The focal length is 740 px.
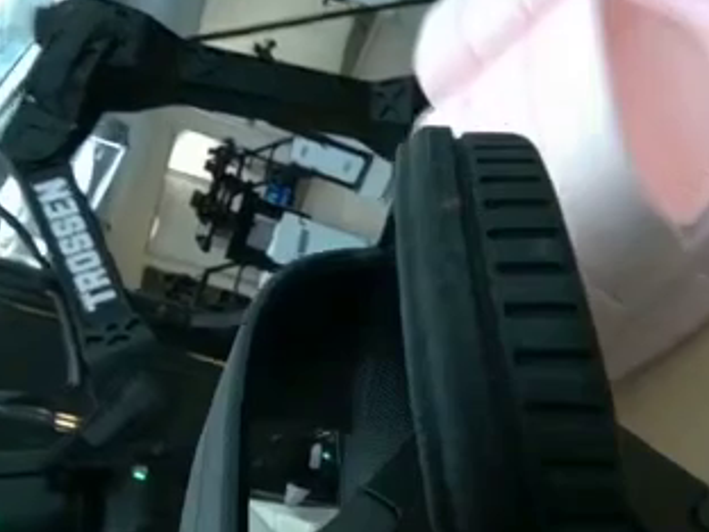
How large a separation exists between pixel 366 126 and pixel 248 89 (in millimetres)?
95

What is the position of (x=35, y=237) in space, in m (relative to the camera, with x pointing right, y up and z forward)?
(-0.225, 0.019, 0.549)

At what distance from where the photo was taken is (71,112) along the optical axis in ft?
1.725

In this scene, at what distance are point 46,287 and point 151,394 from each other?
108 millimetres

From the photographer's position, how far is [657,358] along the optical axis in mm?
179

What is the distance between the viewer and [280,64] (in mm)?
601

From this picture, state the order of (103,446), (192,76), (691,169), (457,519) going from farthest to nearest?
(192,76), (103,446), (691,169), (457,519)

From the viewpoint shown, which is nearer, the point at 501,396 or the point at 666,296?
the point at 501,396

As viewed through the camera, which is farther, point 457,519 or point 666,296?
point 666,296

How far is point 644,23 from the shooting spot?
0.585ft

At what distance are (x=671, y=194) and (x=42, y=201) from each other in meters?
0.462

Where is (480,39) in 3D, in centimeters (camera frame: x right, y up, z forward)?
(4.2, 7.4, 24.3)

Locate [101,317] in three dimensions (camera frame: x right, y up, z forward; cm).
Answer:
(-16.3, -3.4, 49.7)

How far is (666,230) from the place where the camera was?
0.485 ft

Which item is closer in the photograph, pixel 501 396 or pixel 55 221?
pixel 501 396

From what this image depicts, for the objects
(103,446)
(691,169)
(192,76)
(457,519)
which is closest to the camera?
(457,519)

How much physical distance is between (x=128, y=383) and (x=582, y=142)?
1.274 feet

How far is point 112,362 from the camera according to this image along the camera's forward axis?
48.4 centimetres

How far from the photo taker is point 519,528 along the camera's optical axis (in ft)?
0.215

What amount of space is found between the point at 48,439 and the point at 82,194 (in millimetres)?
167

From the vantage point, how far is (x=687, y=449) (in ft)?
0.507

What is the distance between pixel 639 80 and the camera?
0.165 metres

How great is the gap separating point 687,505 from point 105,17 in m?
0.556
